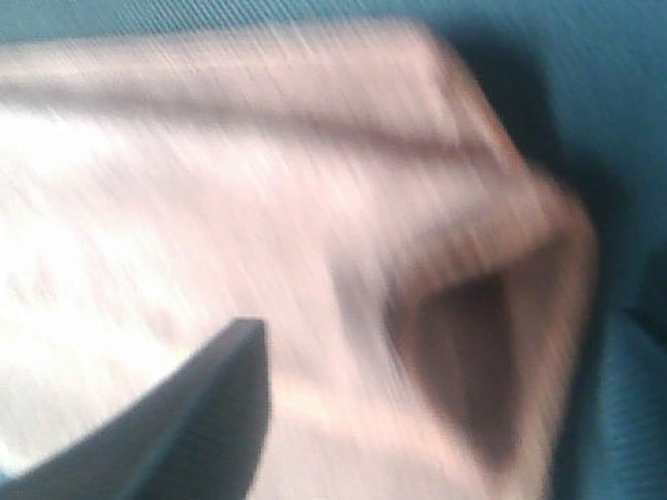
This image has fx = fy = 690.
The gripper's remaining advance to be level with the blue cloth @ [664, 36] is 1.5 centimeters.
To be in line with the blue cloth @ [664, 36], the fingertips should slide 3.9 centimeters to the right.
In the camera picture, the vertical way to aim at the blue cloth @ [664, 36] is up.
